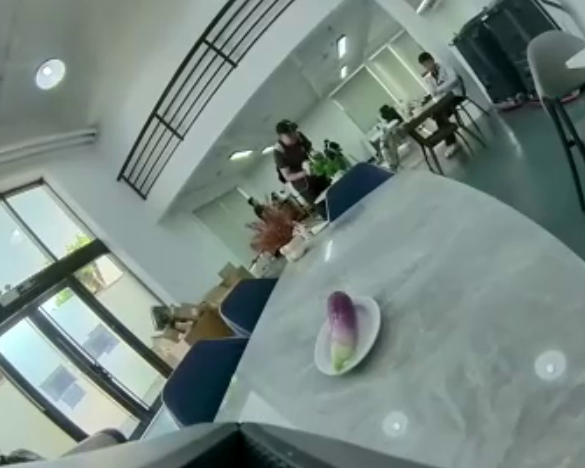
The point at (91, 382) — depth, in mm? 2575 mm
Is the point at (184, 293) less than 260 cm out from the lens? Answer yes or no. No
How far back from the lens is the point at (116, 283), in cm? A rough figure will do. 391 cm
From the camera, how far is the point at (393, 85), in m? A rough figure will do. 6.99 m
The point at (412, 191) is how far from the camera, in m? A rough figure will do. 0.81 m
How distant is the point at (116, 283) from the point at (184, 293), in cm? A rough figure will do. 126 cm
